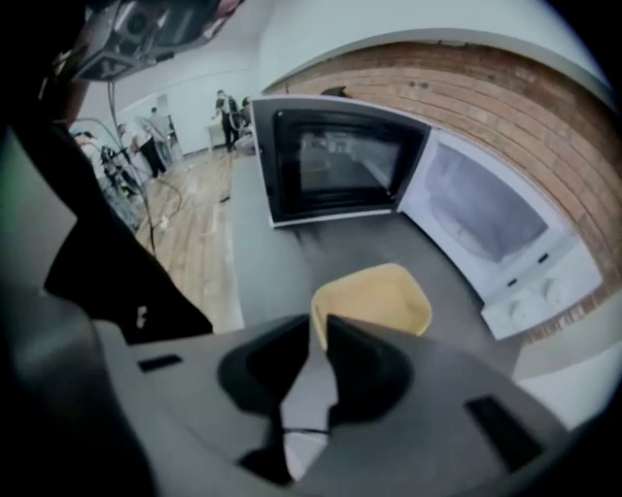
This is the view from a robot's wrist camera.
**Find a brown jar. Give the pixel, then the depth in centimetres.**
This image doesn't seem to have a brown jar in it.

**Locate a yellow food container and estimate the distance from the camera (centimetres).**
(374, 297), 21.7 cm

